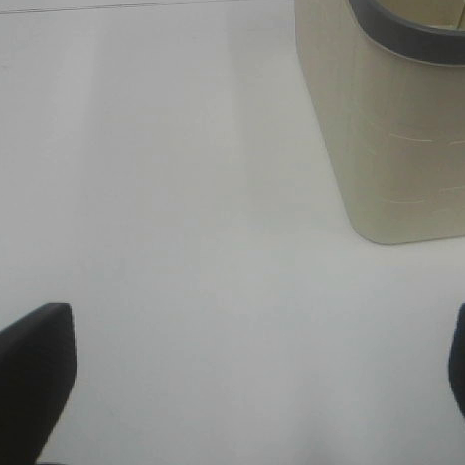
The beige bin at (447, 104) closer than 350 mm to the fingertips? Yes
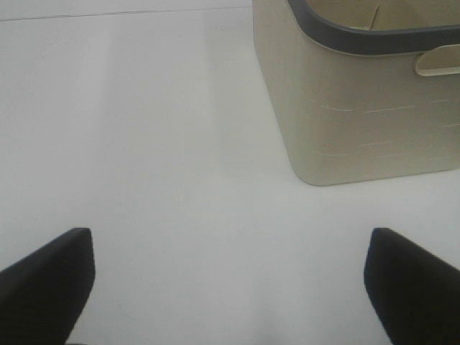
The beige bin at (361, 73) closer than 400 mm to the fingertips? Yes
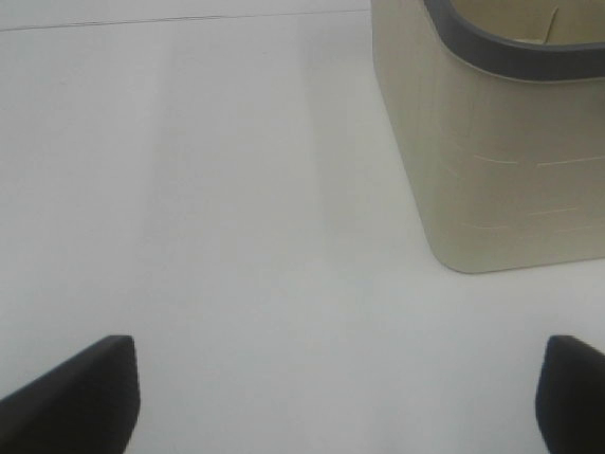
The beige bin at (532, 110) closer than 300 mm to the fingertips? Yes
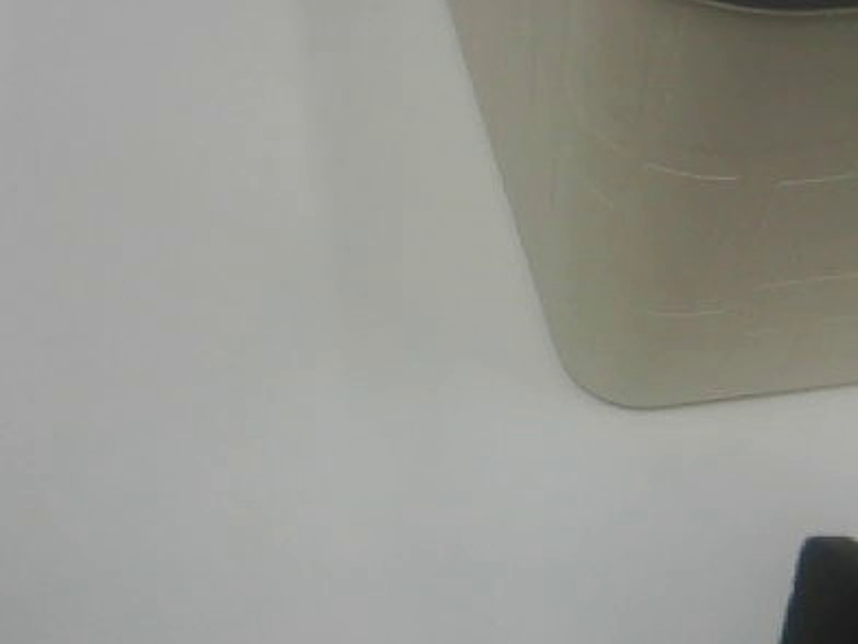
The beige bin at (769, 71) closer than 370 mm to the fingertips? Yes
